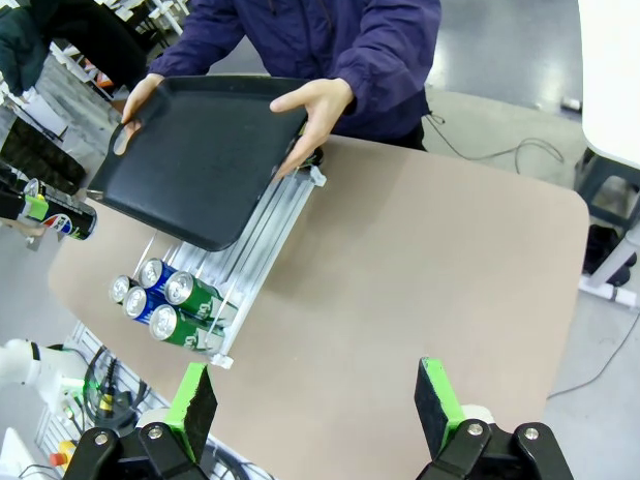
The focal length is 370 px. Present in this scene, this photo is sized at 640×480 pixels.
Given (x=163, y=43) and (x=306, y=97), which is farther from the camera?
(x=163, y=43)

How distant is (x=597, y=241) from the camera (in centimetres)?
116.9

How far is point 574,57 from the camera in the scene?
65.06 inches

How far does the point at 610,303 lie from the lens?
1165mm

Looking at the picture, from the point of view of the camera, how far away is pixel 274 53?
68.8 centimetres

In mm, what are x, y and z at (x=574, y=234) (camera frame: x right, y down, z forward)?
(396, -11, 495)

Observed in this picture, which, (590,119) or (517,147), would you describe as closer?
(590,119)

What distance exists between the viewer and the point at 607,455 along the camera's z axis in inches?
36.44

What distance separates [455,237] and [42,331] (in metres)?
2.763

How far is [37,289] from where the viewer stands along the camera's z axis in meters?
2.334

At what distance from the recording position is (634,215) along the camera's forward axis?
1.082 meters

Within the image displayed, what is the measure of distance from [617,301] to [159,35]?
3343mm

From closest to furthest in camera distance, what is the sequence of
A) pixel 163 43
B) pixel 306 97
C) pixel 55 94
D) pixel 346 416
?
pixel 306 97 → pixel 346 416 → pixel 55 94 → pixel 163 43

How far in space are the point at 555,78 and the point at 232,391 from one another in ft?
6.935

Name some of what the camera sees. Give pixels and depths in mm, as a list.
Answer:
- tray (199,158): 560 mm

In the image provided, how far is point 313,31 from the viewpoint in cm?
61.0

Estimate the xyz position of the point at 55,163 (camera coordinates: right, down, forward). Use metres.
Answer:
(-1.849, -0.543, 2.143)

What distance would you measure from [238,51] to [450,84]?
166.9cm
